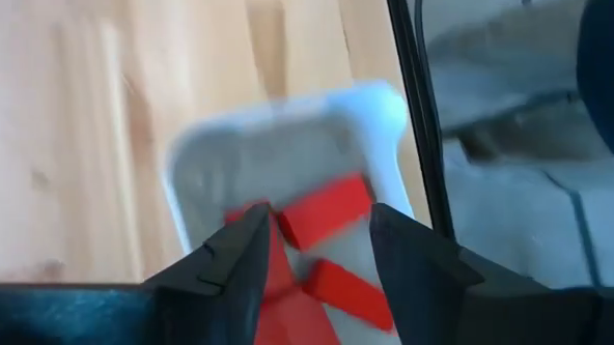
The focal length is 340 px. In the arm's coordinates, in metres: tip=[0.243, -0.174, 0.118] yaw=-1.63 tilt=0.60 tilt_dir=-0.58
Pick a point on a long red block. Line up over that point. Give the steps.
Long red block: at (333, 286)
Where the gripper would land: (247, 218)
Offset right in the image ≈ 0.057 m
Offset up in the image ≈ -0.047 m
Image right, in the arm's axes = (cos(yaw), sin(yaw)) = (cos(-1.63), sin(-1.63)) = (-0.059, -0.998)
Image up, in the arm's axes = (-sin(yaw), cos(yaw)) = (0.998, -0.059)
Move = offset right × image right + offset up × image up = 0.057 × (-0.059, -0.998) + (-0.047) × (0.998, -0.059) = (-0.050, -0.054) m
New position = tip + move = (0.243, -0.174) + (-0.050, -0.054) = (0.193, -0.228) m
Length of the move = √((-0.050)² + (-0.054)²) = 0.074 m
Already lined up (within 0.02 m)? 0.074 ≥ 0.02, so no
